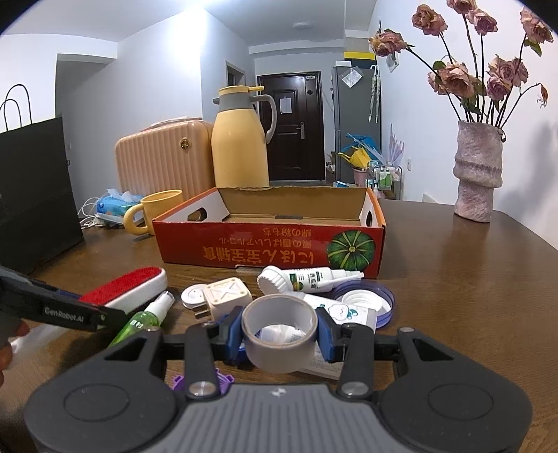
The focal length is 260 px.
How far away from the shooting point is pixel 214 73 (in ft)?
8.671

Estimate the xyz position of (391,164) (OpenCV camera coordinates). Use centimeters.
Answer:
(102.7, -80.5, 214.9)

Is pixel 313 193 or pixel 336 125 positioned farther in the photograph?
pixel 336 125

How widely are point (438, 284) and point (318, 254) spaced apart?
167 mm

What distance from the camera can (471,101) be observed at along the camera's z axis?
0.379 m

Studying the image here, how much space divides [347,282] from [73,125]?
4.709 meters

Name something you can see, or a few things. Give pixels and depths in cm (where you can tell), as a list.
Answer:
- clear blue lid (385, 319)
- white tube (307, 278): 28.3 cm
- brush (129, 285): 24.7 cm
- box (268, 244): 32.8 cm

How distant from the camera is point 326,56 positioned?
364.8cm

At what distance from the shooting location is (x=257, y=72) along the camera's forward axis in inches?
158.35

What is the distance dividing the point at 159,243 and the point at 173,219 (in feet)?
0.167

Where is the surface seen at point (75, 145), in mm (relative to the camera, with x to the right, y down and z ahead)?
(-3280, -1715, 2934)

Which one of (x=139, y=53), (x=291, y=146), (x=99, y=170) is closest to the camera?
(x=139, y=53)

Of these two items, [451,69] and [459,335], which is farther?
[451,69]

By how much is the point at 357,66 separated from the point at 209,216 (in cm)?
308.8

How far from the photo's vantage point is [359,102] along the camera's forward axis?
2585 millimetres

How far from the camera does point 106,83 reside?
2459mm

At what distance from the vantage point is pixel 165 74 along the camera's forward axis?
7.674 feet

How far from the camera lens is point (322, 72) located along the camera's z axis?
382.1 centimetres
